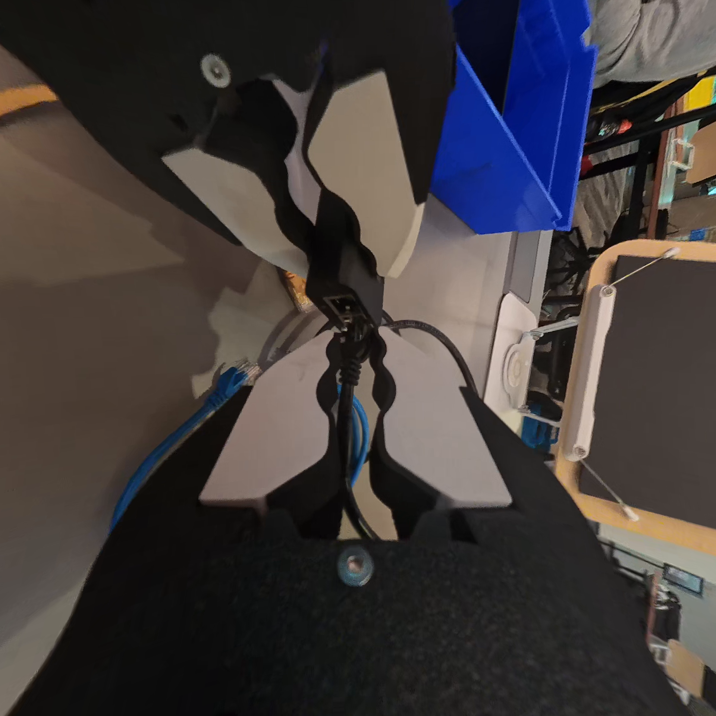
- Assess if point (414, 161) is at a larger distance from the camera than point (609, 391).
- No.
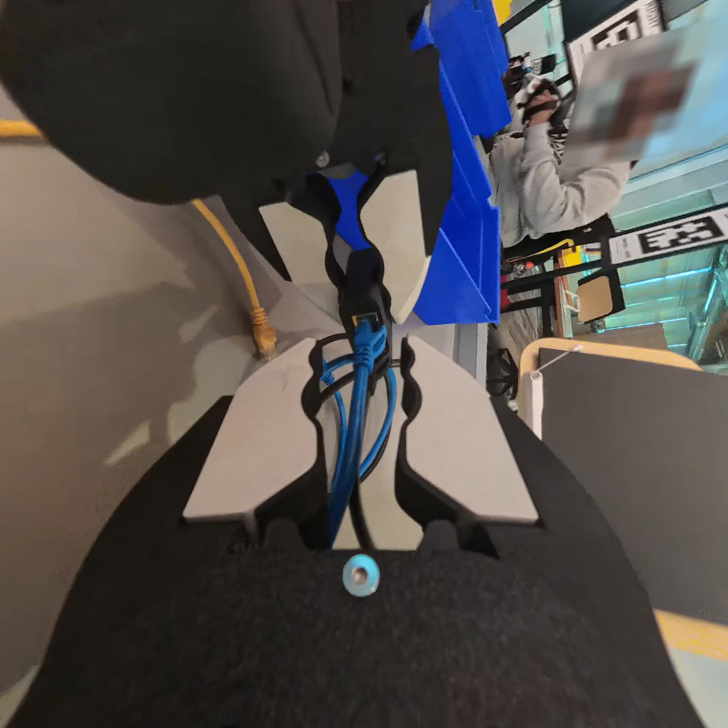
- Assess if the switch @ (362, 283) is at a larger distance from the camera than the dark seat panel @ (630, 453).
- No.
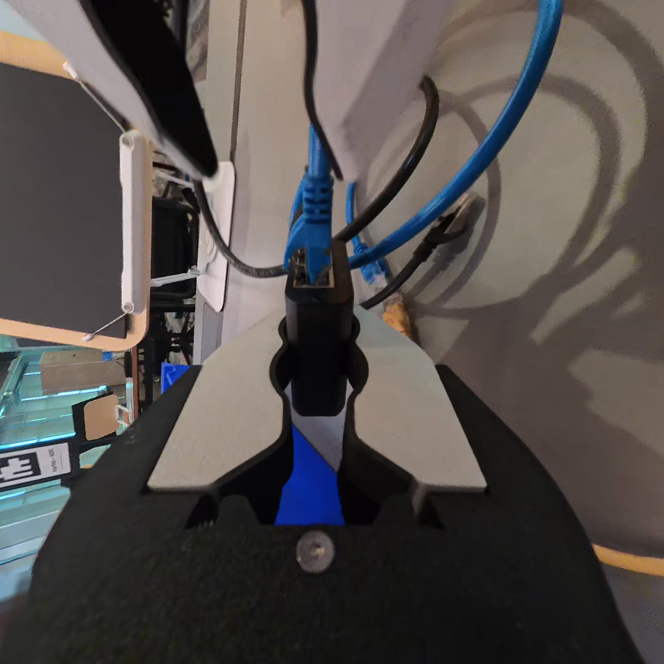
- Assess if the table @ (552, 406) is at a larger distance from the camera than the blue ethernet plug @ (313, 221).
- Yes.
